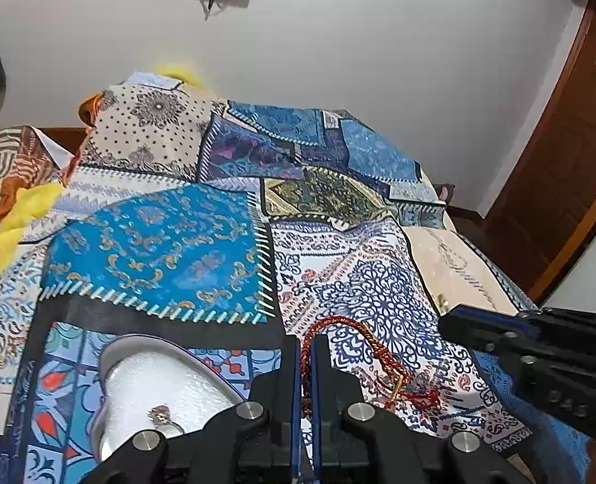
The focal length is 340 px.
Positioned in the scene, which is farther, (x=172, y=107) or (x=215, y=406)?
(x=172, y=107)

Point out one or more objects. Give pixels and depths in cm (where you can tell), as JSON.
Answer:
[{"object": "patchwork blanket", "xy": [154, 248], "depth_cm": 31.2}, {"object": "ring", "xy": [163, 414]}, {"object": "white tray", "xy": [154, 384], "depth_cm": 19.1}]

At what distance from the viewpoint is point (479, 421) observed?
0.195 m

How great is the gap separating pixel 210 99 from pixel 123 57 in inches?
34.36

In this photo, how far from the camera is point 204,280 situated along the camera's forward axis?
30.2 centimetres

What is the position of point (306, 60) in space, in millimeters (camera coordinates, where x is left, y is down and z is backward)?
(-34, -829, -1363)

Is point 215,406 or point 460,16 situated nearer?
point 215,406

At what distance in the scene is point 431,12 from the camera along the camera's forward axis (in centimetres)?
126.9

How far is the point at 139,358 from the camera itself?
0.204 meters

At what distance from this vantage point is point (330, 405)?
0.265 feet

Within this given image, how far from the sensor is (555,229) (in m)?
1.540

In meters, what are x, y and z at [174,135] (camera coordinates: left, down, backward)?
(0.225, -0.198, -0.564)

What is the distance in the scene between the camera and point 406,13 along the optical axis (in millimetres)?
1266

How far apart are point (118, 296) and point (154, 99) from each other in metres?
0.469

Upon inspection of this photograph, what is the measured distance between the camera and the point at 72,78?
1112 millimetres

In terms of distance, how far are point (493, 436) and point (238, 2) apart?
153.5 centimetres

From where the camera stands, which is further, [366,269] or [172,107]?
[172,107]
